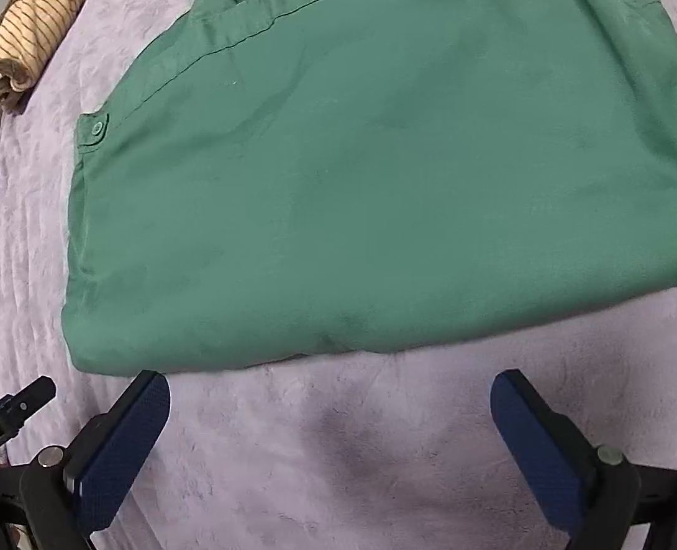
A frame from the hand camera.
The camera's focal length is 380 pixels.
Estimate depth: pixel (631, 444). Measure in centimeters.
The depth is 11.6 centimeters.
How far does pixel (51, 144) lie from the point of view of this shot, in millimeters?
I'd say 409 millimeters.
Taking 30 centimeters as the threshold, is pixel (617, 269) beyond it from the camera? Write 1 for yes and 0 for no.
0
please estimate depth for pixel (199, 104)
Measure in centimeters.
23.9 centimeters or so.
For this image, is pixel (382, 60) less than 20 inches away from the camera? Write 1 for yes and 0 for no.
1
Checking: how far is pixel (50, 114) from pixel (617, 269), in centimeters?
Estimated: 69.1 centimeters.
